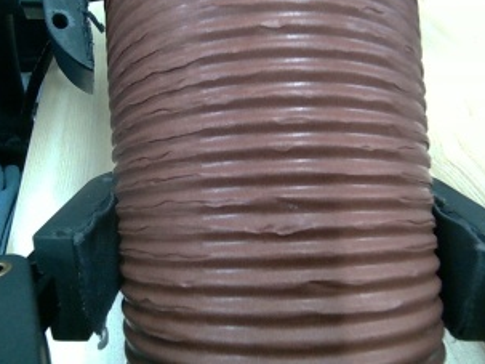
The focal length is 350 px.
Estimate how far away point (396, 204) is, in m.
0.061
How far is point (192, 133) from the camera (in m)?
0.060
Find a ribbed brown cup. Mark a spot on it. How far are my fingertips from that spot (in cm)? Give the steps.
Where the fingertips would meet: pixel (258, 191), depth ≈ 11.2 cm
Ribbed brown cup: pixel (271, 140), depth ≈ 5.7 cm
Ahead = object depth - fingertip depth = 5.7 - 11.2 = -5.5 cm
Right of the fingertips ≈ -0.2 cm
Down from the fingertips ≈ -1.2 cm
Total distance = √(ahead² + right² + down²) = √((-5.5)² + (-0.2)² + (-1.2)²) = 5.6 cm
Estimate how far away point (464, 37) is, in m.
0.325
